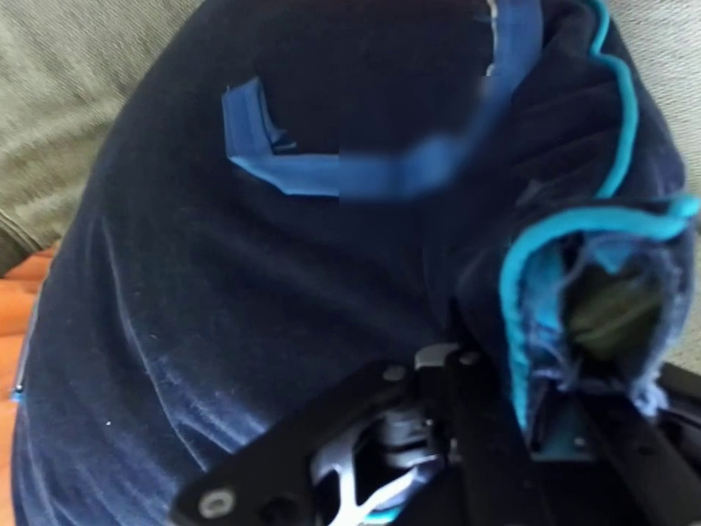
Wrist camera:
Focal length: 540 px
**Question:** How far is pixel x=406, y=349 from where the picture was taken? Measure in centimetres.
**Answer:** 17.1 centimetres

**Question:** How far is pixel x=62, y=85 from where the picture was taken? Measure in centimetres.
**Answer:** 48.7 centimetres

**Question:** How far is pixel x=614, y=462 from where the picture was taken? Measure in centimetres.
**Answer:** 8.4 centimetres

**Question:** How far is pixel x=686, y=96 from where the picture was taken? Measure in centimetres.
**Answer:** 33.1 centimetres

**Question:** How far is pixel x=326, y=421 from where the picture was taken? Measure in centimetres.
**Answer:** 10.3 centimetres

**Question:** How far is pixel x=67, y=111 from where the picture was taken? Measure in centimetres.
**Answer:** 49.9 centimetres

